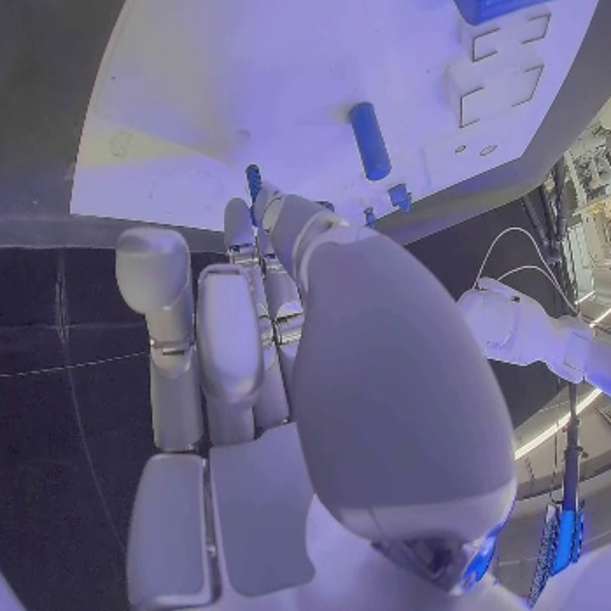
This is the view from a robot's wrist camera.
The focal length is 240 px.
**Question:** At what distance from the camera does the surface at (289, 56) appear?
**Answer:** 0.092 meters

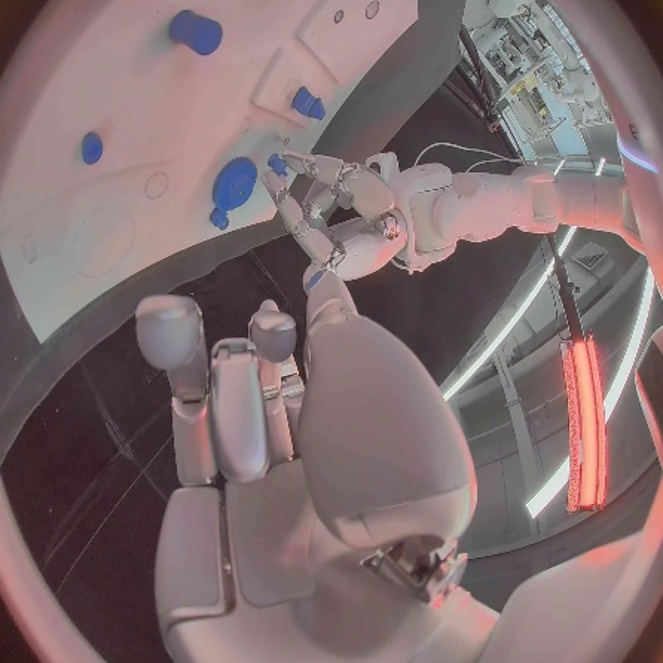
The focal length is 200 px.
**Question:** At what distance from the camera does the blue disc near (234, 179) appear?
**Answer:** 0.190 meters

